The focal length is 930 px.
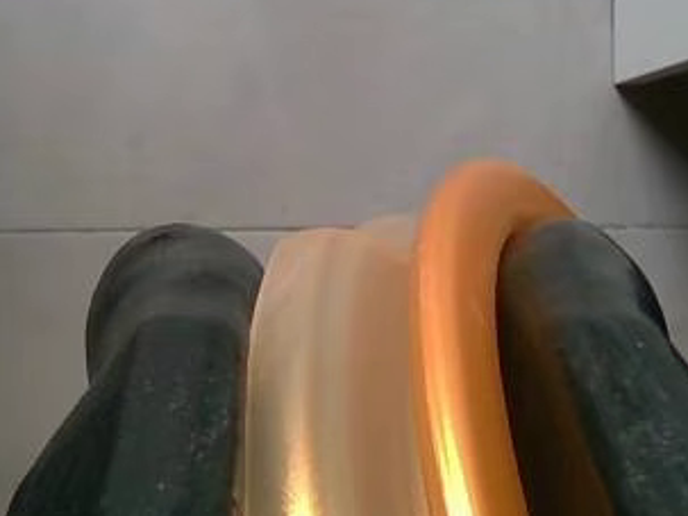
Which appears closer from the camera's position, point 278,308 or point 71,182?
point 278,308

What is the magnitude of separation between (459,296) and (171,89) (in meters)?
0.603

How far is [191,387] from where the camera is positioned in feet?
0.233

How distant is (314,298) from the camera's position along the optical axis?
0.079 metres

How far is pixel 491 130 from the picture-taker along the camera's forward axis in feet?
2.215

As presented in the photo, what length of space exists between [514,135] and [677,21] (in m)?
0.140

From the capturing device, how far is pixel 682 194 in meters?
0.702

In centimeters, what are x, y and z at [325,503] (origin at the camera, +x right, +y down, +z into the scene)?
(-0.1, 1.8, 6.7)

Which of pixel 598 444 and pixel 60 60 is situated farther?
pixel 60 60

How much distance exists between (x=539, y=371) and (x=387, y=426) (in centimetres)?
1.3

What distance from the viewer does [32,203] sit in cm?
64.6

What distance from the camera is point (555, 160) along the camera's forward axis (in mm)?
683

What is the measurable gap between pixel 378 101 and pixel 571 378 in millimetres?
608

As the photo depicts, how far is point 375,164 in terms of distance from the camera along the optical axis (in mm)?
667

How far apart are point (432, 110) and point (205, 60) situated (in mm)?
169

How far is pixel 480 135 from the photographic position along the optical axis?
674 mm

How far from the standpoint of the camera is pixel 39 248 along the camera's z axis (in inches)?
25.51

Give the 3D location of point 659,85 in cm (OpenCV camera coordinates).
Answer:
(23.7, -13.0, 68.9)

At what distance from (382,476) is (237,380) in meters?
0.015

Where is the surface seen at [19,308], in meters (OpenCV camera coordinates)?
(-0.233, 0.036, 0.649)

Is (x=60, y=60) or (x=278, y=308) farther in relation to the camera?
(x=60, y=60)
